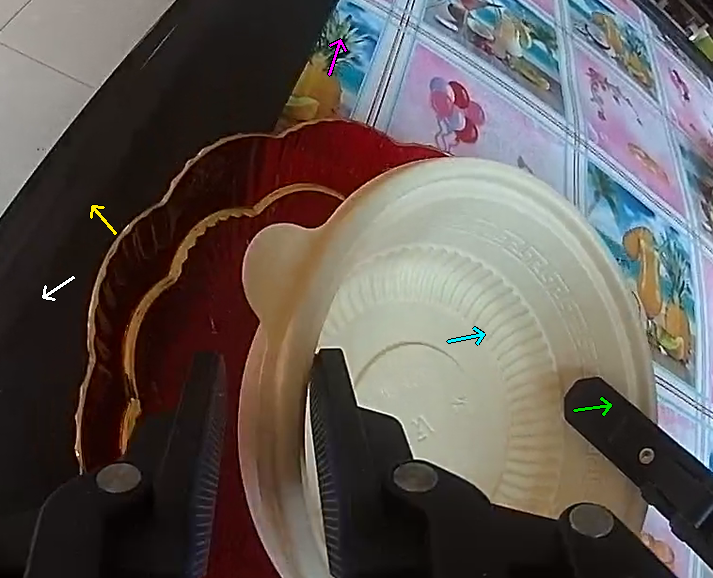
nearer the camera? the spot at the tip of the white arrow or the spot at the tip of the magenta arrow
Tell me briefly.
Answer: That's the spot at the tip of the white arrow.
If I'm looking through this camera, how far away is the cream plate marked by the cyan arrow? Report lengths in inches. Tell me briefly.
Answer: About 7.3 inches.
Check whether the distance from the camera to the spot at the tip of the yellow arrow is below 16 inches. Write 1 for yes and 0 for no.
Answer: 1
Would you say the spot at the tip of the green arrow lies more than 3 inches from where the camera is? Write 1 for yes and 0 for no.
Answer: 1
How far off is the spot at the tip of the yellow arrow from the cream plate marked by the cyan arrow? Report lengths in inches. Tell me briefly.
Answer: I'd say 5.6 inches.
